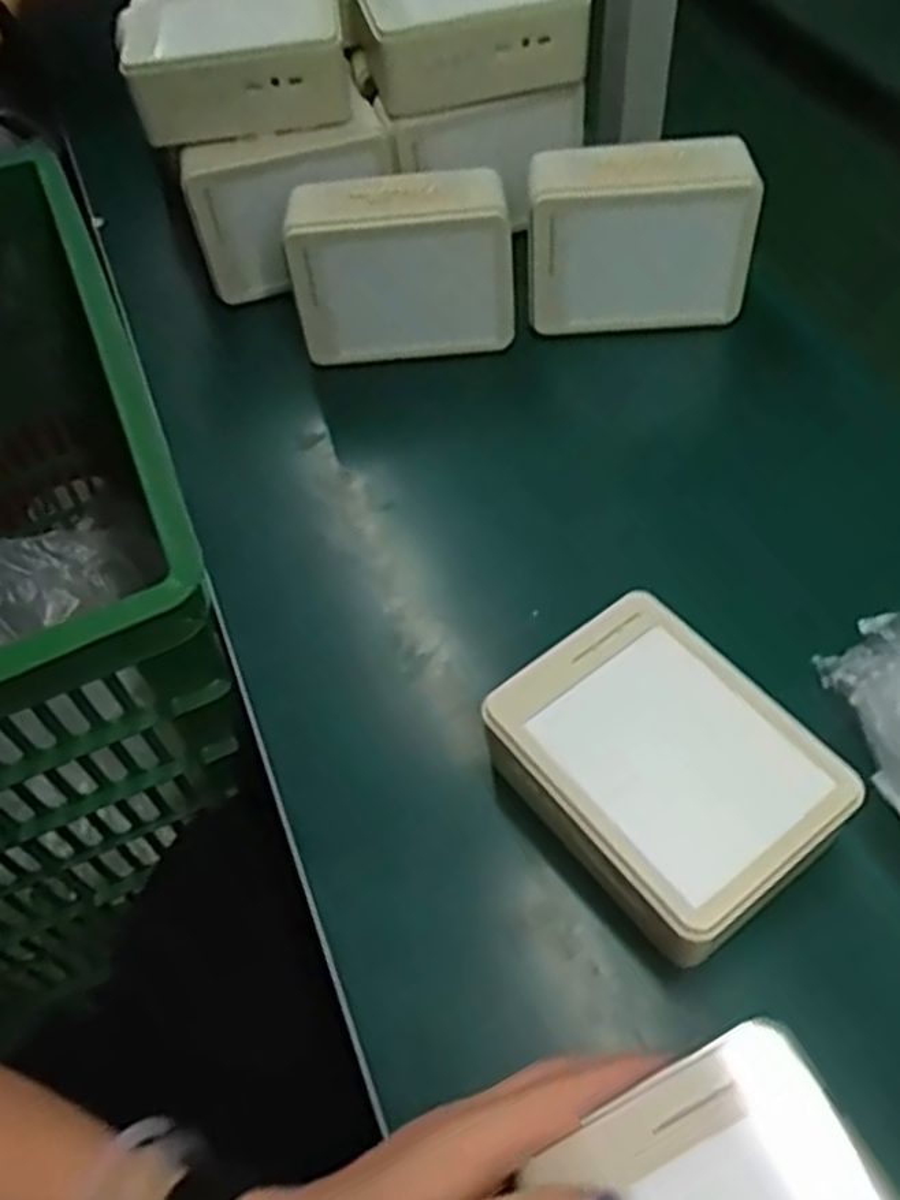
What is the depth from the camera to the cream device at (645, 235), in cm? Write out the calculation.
Edges: (529, 232), (756, 232)
Actual span across the line of sight ≈ 14.7 cm
Span in the image = 756 - 529 = 227 px
Focal length ≈ 960 px
Depth = focal length · actual span / span in the image = 960 · 14.7 / 227 = 62.2 cm
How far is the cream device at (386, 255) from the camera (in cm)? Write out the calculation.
Edges: (287, 264), (513, 264)
Actual span across the line of sight ≈ 14.9 cm
Span in the image = 513 - 287 = 226 px
Depth = focal length · actual span / span in the image = 960 · 14.9 / 226 = 63.3 cm
